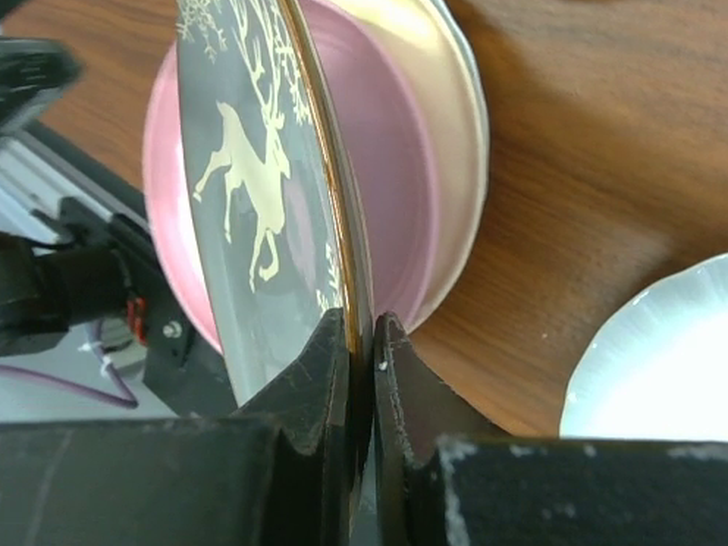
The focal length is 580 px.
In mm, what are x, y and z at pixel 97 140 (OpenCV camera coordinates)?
(-232, -116, 497)

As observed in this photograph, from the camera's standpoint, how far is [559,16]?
262mm

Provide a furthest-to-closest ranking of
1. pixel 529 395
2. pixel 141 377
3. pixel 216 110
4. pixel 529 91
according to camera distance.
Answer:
pixel 141 377, pixel 529 395, pixel 529 91, pixel 216 110

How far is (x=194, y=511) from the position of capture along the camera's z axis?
0.103ft

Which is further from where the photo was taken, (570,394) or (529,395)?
(529,395)

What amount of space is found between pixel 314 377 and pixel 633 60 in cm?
22.6

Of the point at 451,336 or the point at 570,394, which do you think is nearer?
the point at 570,394

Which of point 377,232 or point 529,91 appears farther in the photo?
point 529,91

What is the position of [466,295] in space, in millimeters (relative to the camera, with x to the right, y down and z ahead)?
(57, 12, 322)

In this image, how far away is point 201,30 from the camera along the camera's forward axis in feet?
0.649

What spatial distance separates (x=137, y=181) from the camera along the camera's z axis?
18.74 inches

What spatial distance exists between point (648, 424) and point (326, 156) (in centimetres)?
20.8

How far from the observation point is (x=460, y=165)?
241 millimetres

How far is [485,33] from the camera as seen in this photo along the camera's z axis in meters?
0.284

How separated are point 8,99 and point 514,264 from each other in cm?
23.2

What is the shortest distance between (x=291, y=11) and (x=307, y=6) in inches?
5.32

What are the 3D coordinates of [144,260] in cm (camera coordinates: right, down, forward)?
(-18.1, -1.1, 47.7)

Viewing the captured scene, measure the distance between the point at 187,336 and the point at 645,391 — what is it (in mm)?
342

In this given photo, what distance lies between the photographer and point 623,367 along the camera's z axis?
0.242 metres

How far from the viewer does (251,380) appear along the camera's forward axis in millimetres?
224

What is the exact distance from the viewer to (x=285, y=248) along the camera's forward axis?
0.185 meters

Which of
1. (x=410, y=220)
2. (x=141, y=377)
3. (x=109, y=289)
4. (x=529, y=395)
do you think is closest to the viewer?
(x=410, y=220)

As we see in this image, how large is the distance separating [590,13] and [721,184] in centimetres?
9.4
